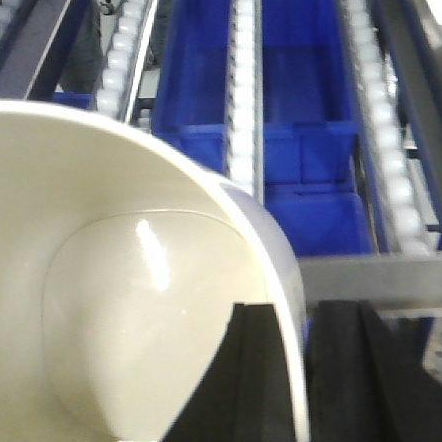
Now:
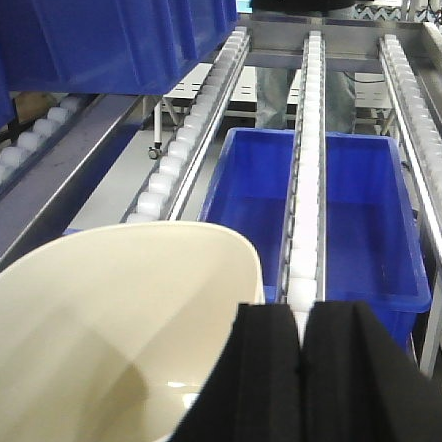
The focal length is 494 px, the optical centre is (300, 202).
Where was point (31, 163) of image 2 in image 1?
[11, 34]
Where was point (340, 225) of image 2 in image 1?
[291, 66]
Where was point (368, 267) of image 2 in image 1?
[317, 102]
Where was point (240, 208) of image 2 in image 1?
[199, 58]
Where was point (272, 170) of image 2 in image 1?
[224, 18]
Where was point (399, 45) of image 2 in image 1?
out of view
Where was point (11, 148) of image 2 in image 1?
out of view
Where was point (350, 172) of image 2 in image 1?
[297, 14]
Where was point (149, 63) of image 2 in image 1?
out of view
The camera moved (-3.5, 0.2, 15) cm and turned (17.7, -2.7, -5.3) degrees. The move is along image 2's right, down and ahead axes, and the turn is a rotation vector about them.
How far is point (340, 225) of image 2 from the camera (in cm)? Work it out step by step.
Match in image 1: (291, 66)
Lens distortion: small
Corrected for the turn = (291, 66) rotated by (-17.7, 2.7, 5.3) degrees = (320, 223)
Shift in x = 320 − 340 = -20 px
Pixels from centre = 320 − 300 = 20 px
Depth = (focal length × move right − pixels from centre × move ahead) / shift = (494 × (-3.5) − 20 × 15) / (-20) = (-1729 − 300) / (-20) = -2029 / (-20) = 101.5 cm
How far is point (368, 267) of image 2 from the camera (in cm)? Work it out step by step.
Match in image 1: (317, 102)
Lens distortion: small
Corrected for the turn = (317, 102) rotated by (-17.7, 2.7, 5.3) degrees = (342, 259)
Shift in x = 342 − 368 = -26 px
Pixels from centre = 342 − 300 = 42 px
Depth = (focal length × move right − pixels from centre × move ahead) / shift = (494 × (-3.5) − 42 × 15) / (-26) = (-1729 − 630) / (-26) = -2359 / (-26) = 90.7 cm
